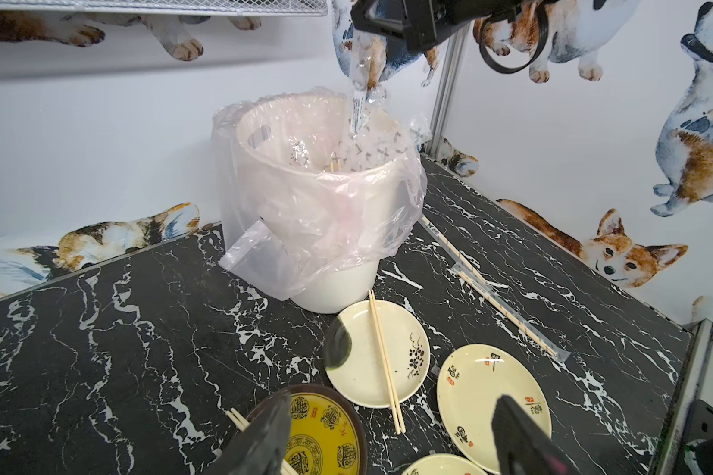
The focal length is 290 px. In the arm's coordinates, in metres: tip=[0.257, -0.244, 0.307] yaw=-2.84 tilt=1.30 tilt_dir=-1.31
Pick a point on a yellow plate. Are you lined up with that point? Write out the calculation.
Yellow plate: at (330, 448)
Where the gripper would land if lowered straight down: below the image
Offset right in the image ≈ -0.031 m
Offset up in the image ≈ 0.065 m
Image right, in the arm's axes = (cos(yaw), sin(yaw)) = (cos(-2.84), sin(-2.84)) = (-0.955, -0.297)
Image up, in the arm's axes = (-sin(yaw), cos(yaw)) = (0.297, -0.955)
Move = offset right × image right + offset up × image up = -0.031 × (-0.955, -0.297) + 0.065 × (0.297, -0.955) = (0.049, -0.053) m
Goal = tip + move = (0.257, -0.244) + (0.049, -0.053) = (0.306, -0.297) m
Distance to move = √(0.049² + (-0.053)²) = 0.072 m
Lined up (within 0.02 m)? 0.072 ≥ 0.02, so no
